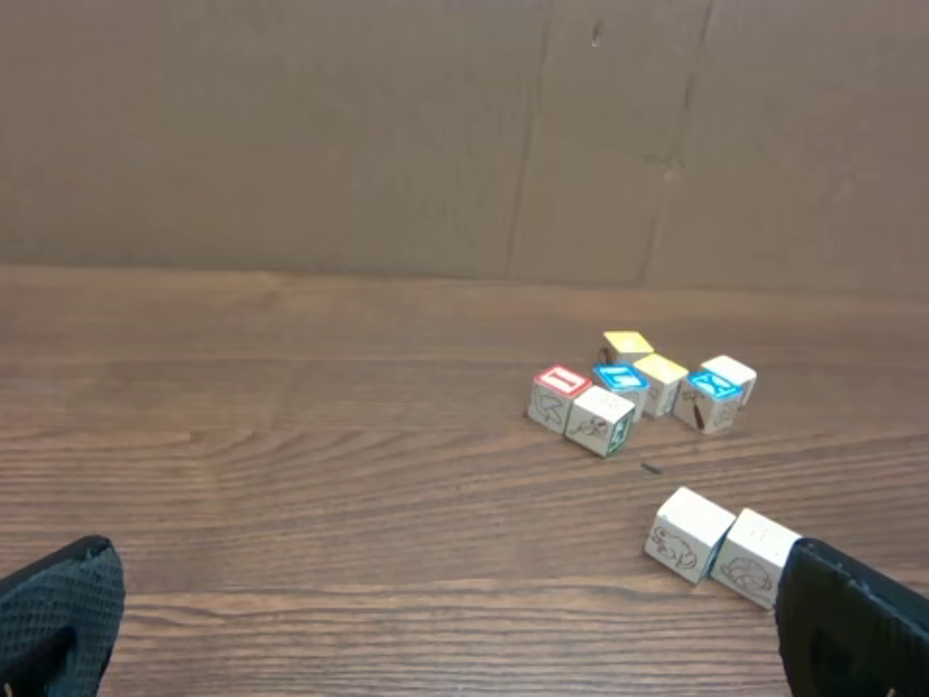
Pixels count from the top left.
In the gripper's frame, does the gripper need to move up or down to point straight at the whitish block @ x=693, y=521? Down.
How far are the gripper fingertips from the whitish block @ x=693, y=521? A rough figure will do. About 26 cm.
